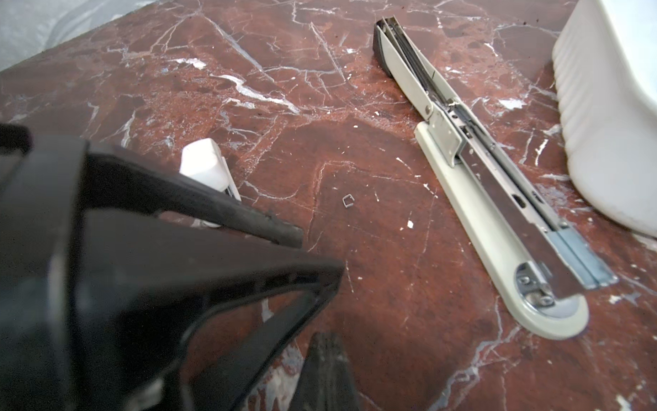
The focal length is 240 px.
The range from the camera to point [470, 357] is 0.121m.
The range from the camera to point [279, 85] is 0.252m.
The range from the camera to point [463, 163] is 0.172m.
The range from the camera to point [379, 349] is 0.124m.
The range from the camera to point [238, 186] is 0.183m.
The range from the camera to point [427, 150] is 0.187m.
